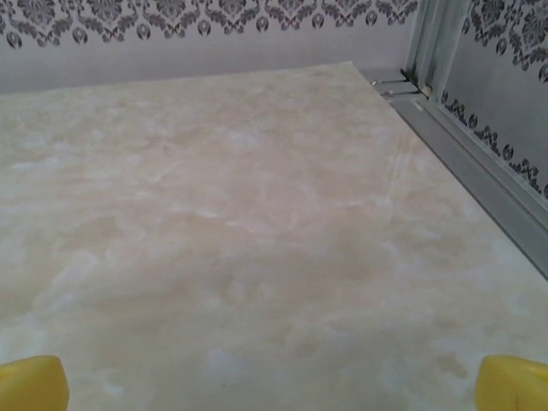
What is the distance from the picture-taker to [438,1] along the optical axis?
0.418m

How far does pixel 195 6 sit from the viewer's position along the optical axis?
0.389m

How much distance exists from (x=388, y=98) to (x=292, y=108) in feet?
0.312

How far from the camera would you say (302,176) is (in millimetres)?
299

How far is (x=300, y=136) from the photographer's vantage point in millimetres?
337

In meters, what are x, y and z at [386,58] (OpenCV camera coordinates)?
(0.118, -0.155, 0.446)

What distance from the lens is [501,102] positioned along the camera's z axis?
39.1 cm

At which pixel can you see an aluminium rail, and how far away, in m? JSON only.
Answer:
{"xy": [505, 203], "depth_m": 0.288}

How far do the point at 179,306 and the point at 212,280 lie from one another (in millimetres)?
23

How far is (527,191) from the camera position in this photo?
30.7cm

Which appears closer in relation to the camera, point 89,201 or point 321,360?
point 321,360

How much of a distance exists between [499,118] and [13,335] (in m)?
0.415

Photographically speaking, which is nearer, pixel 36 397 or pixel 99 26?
pixel 36 397

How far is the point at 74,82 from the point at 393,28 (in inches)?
12.67

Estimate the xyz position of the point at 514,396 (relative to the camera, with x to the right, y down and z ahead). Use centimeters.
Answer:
(4.6, 3.7, 7.9)

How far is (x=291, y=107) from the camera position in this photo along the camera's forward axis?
37.3 cm

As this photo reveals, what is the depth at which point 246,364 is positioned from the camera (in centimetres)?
19.0

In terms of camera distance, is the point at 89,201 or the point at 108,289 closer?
the point at 108,289
